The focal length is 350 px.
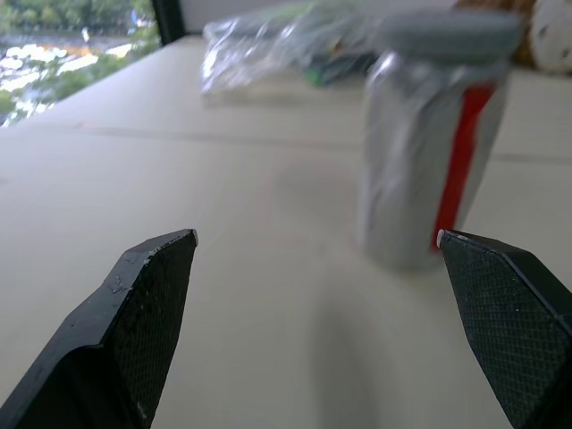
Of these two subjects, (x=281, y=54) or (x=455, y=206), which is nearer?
(x=455, y=206)

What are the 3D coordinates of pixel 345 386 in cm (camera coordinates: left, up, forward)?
(-2.0, -5.7, 11.5)

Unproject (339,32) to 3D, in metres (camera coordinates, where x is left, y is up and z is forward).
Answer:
(-0.056, 0.191, 0.366)

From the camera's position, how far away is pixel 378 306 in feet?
0.46

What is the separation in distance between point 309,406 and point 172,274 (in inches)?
2.53

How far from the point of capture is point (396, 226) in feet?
0.51

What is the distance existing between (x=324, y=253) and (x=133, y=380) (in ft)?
0.37

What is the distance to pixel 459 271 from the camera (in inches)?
3.51

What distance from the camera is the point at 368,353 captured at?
125mm

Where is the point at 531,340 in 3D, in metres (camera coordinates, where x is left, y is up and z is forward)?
(-0.045, -0.023, 0.064)

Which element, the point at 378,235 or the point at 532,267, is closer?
the point at 532,267

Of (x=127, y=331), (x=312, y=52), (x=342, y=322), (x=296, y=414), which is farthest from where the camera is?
(x=312, y=52)

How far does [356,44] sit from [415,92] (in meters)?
0.26

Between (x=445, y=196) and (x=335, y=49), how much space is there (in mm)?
262

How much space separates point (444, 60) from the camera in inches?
4.70

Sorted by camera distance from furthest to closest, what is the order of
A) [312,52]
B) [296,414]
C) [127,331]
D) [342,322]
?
[312,52]
[342,322]
[296,414]
[127,331]

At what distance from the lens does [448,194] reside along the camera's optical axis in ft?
0.47

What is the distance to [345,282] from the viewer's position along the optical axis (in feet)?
0.50

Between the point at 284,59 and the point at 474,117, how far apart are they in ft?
0.90

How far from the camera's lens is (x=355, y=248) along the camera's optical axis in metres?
0.17

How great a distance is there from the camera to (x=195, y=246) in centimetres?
10.3

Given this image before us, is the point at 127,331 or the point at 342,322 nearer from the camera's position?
the point at 127,331

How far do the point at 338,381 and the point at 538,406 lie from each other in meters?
0.07
